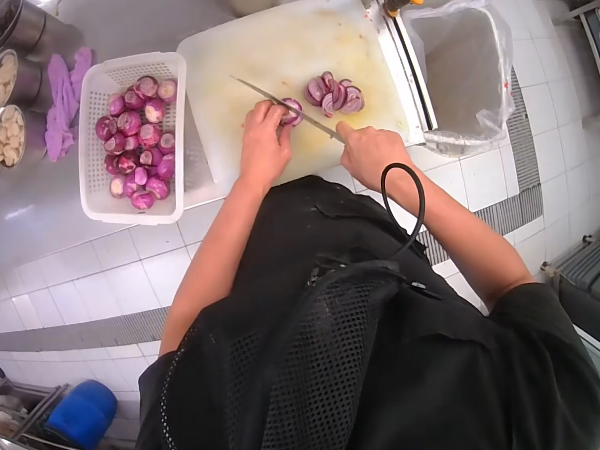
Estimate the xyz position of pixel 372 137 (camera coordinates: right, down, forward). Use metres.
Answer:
(0.103, -0.122, 0.411)

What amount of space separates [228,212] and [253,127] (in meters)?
0.14

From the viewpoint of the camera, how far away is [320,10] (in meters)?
0.49

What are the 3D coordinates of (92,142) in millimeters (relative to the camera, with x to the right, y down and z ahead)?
(-418, -161, 497)

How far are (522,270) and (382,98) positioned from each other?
1.274 feet

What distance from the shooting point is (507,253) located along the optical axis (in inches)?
13.27

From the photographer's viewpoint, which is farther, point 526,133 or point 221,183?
point 526,133

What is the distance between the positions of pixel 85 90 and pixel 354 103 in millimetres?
529

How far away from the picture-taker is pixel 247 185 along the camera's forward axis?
0.46m

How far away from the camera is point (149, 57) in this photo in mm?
440

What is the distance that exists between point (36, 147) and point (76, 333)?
5.355 feet

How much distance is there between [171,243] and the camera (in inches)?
56.77

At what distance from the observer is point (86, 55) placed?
0.49 meters

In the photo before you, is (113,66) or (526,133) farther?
(526,133)

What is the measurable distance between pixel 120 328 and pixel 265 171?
168.8cm

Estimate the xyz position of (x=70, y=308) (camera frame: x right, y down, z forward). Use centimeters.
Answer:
(-146.7, 57.1, 151.7)

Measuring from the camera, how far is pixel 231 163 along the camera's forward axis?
0.55 m

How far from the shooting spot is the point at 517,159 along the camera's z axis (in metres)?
1.37

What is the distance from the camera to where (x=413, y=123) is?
0.57m

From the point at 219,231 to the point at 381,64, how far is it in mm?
428
